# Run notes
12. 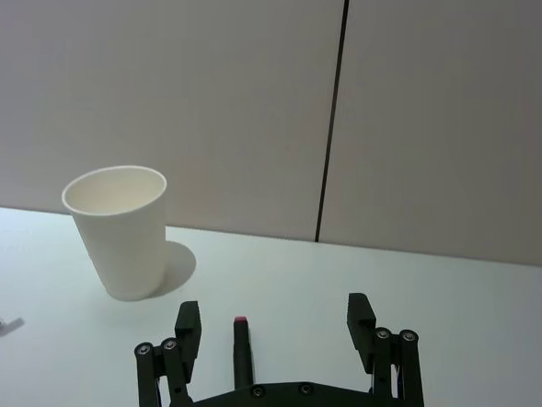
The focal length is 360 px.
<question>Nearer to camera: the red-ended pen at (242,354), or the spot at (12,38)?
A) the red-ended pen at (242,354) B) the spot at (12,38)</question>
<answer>A</answer>
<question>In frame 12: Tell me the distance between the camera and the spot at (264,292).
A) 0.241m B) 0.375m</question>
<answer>B</answer>
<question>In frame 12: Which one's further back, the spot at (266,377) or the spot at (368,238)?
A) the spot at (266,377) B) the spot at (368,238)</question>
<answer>B</answer>
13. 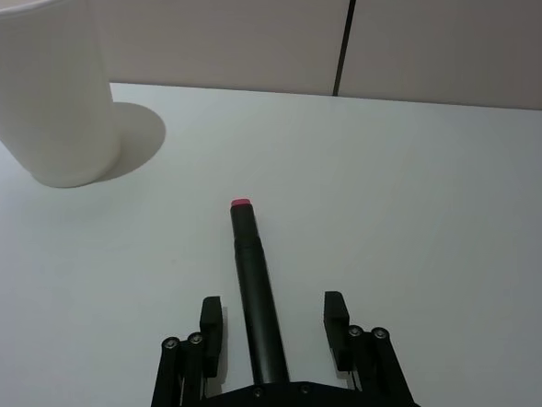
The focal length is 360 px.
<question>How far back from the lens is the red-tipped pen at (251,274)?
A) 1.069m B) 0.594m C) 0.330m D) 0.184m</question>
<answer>D</answer>
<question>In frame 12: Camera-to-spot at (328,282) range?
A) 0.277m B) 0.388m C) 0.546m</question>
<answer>B</answer>
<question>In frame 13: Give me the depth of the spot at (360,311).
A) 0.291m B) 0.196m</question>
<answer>B</answer>
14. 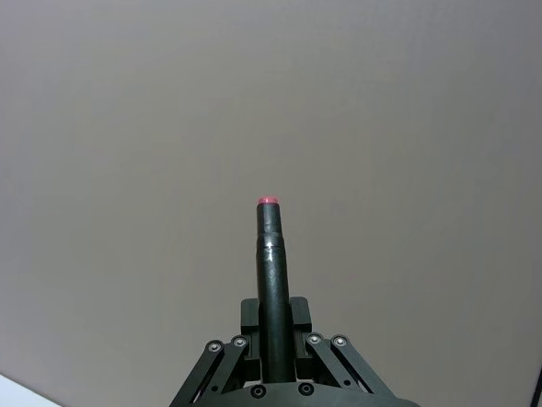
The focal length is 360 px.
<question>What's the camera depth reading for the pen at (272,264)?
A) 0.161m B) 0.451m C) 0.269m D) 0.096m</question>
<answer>A</answer>
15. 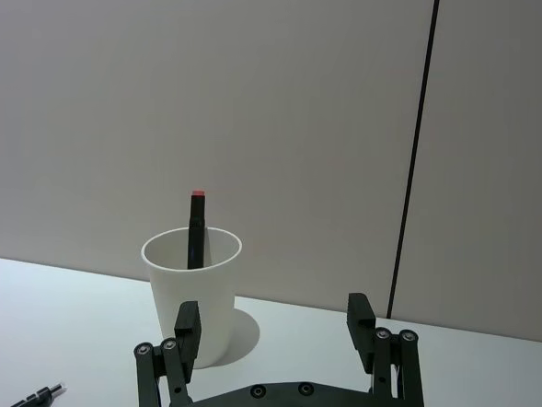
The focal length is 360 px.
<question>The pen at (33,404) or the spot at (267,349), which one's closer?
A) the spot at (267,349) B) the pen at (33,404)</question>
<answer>B</answer>
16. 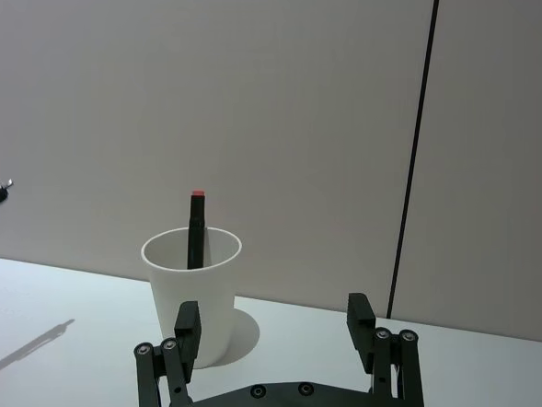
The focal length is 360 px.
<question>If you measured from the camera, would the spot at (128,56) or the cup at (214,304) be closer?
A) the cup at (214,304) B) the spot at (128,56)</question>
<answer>A</answer>
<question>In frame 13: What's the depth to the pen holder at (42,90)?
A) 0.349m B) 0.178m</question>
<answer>B</answer>
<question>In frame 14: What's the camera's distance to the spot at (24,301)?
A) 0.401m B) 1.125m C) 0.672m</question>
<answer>A</answer>
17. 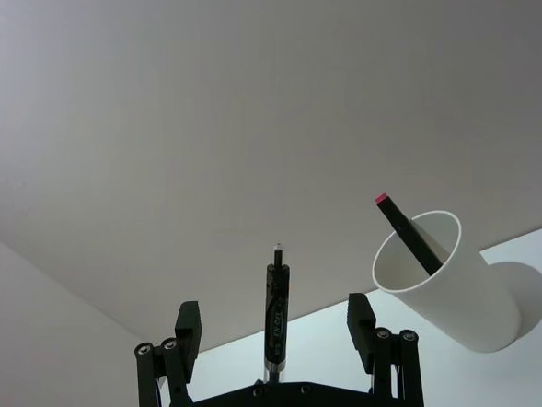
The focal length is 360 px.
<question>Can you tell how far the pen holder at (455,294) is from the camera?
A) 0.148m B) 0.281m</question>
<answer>B</answer>
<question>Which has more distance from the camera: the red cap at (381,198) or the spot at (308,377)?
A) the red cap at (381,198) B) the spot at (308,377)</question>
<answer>B</answer>
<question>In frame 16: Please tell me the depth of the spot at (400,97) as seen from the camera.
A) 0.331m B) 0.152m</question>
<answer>A</answer>
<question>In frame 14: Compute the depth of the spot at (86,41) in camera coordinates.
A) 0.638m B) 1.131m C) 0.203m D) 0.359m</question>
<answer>D</answer>
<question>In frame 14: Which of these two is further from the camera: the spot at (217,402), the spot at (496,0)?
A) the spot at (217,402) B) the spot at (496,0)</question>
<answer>B</answer>
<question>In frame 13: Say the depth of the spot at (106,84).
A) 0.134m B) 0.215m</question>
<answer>B</answer>
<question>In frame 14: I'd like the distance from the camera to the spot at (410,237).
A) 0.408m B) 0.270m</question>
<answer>B</answer>
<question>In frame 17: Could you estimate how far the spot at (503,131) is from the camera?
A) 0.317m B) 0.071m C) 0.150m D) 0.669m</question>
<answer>A</answer>
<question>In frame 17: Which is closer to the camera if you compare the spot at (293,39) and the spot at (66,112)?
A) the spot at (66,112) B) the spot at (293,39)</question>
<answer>B</answer>
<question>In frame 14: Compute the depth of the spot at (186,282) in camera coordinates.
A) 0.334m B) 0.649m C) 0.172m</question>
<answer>A</answer>
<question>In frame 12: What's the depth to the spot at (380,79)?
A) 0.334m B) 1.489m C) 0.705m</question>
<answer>A</answer>
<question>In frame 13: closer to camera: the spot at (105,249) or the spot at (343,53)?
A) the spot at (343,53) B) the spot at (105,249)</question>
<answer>B</answer>
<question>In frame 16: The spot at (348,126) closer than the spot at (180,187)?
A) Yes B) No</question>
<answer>A</answer>
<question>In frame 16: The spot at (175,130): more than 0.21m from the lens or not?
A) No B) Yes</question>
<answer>B</answer>
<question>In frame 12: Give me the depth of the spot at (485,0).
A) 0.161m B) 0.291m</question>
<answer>B</answer>
